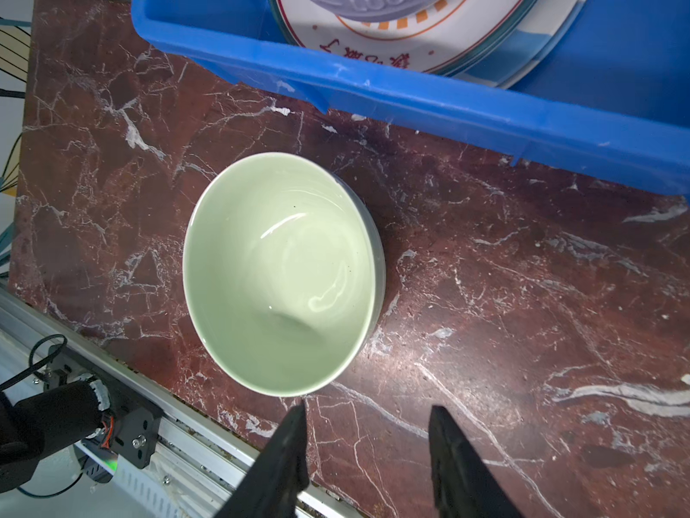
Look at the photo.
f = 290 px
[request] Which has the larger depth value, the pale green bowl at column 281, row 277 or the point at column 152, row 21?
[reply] the pale green bowl at column 281, row 277
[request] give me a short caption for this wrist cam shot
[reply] Bowl on a marbled tabletop
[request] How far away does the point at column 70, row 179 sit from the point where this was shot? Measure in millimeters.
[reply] 400 mm
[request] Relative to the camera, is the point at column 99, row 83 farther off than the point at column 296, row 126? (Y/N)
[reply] Y
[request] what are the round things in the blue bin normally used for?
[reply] serving food
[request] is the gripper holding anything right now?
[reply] No, there's nothing between the gripper fingers.
